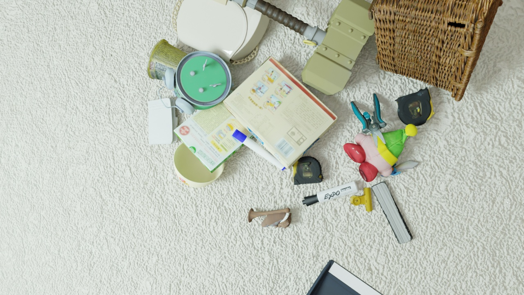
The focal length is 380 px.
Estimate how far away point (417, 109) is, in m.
0.762
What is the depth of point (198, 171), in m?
0.854
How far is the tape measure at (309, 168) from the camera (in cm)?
84.3
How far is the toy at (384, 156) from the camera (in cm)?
77.8
